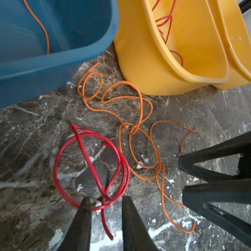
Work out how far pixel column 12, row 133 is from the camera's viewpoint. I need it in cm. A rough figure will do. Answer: 9 centimetres.
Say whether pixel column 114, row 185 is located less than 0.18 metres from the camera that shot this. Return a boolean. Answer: True
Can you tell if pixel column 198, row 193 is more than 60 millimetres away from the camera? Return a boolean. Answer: True
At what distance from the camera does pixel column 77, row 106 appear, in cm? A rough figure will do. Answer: 13 centimetres.
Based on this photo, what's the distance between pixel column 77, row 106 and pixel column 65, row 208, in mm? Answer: 84 millimetres.
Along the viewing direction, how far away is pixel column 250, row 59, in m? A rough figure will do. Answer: 0.36 metres.
